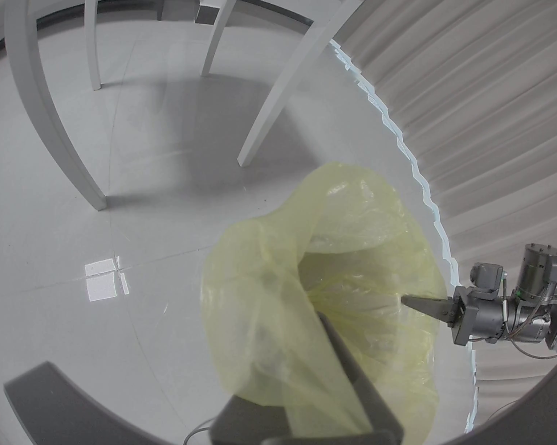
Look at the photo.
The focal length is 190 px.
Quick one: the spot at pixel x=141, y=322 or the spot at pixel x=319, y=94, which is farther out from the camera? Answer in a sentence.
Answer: The spot at pixel x=319, y=94 is the farther one.
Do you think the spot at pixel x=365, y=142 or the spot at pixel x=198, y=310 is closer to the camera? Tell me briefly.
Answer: The spot at pixel x=198, y=310.
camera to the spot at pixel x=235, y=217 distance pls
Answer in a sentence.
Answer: I'd estimate 42.1 centimetres.
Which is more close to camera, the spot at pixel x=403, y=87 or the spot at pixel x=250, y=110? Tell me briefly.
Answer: The spot at pixel x=250, y=110, I think.
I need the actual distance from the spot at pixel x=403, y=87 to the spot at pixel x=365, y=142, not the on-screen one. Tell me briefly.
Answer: About 71.4 centimetres, straight-line.
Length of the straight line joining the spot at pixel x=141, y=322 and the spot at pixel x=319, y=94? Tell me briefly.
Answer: Just about 102.9 centimetres.
